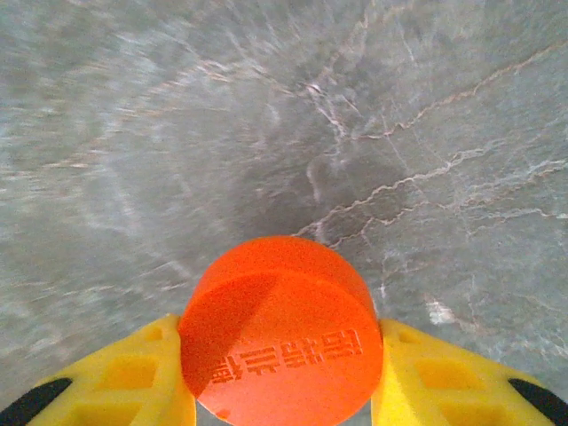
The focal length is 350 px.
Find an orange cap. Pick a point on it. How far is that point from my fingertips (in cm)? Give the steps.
Where the fingertips would meet: at (288, 340), depth ≈ 9.3 cm
Orange cap: at (279, 328), depth ≈ 7.7 cm
Ahead = object depth - fingertip depth = 7.7 - 9.3 = -1.6 cm
Right of the fingertips ≈ -0.2 cm
Down from the fingertips ≈ -0.9 cm
Straight-line distance = √(ahead² + right² + down²) = √((-1.6)² + (-0.2)² + (-0.9)²) = 1.8 cm
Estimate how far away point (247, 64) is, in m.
0.104
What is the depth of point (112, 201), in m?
0.124
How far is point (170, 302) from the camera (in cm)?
13.5
